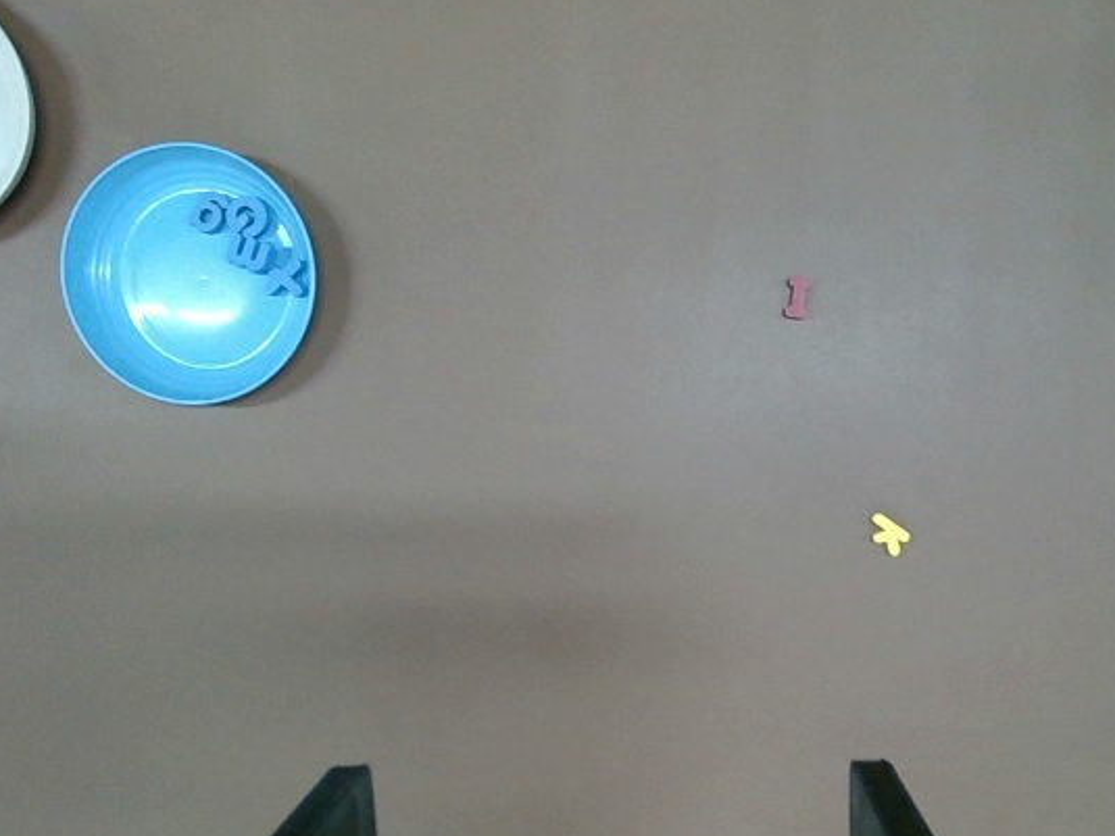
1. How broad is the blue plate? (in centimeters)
19.6
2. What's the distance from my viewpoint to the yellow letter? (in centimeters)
65.1
